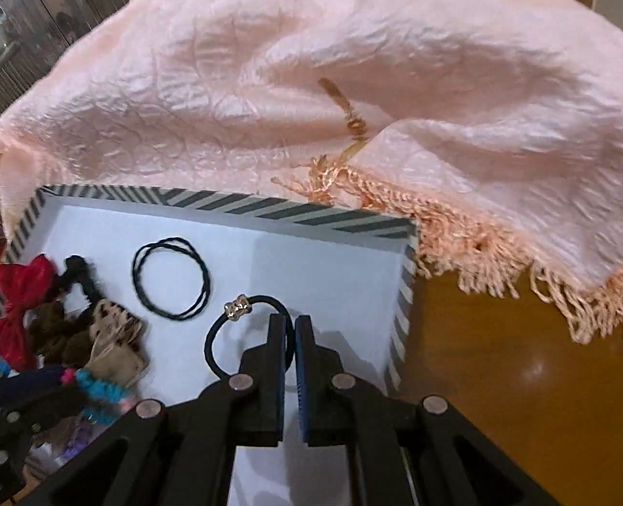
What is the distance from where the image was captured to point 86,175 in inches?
8.58

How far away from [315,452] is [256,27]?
247mm

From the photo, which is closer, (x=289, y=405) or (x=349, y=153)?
(x=289, y=405)

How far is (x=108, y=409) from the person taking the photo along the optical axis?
12.7cm

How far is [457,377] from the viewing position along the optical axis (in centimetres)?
13.5

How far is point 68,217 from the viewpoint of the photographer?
21.4cm

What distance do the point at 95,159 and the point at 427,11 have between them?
0.275 meters

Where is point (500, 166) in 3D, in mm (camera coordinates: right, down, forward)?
(108, -47, 136)

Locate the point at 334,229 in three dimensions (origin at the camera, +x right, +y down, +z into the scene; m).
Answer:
(0.012, -0.012, 0.153)

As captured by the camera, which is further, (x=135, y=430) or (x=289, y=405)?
(x=289, y=405)

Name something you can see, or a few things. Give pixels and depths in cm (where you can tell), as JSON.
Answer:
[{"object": "wooden table", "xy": [538, 375]}, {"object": "gold bead", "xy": [240, 306], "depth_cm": 13.5}]

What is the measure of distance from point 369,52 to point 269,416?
6.38 inches

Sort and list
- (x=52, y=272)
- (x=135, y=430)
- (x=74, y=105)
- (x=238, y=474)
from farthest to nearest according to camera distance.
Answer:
1. (x=52, y=272)
2. (x=74, y=105)
3. (x=238, y=474)
4. (x=135, y=430)

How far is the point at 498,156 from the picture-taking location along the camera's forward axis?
5.10 inches

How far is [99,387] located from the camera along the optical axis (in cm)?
12.1

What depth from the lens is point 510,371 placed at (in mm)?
129

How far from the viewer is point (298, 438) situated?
0.128 meters

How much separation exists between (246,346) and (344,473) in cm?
8.7
